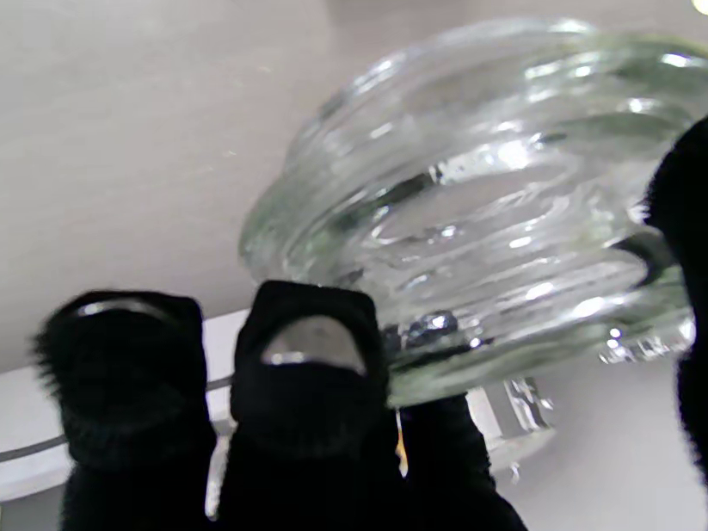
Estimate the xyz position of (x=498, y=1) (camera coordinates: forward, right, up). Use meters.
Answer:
(0.181, 0.055, 0.100)

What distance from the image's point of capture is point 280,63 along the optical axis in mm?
180

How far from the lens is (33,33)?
14.0 cm

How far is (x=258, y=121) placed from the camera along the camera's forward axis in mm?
209

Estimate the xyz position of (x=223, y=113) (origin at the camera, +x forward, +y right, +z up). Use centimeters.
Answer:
(19.8, -5.6, 6.5)

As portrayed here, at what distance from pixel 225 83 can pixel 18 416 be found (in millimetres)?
467

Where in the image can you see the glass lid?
(482,207)

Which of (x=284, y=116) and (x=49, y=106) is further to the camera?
(x=284, y=116)

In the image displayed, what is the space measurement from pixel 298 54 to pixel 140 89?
0.199ft

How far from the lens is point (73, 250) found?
0.900 ft

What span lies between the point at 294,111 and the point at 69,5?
0.311 feet

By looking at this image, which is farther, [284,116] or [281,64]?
[284,116]

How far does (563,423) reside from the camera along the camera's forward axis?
0.405 metres

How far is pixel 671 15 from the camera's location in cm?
21.8

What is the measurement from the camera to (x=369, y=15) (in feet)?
0.560

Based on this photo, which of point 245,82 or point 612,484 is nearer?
point 245,82

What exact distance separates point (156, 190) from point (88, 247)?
73 millimetres

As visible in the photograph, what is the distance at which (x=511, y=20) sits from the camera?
0.193 metres
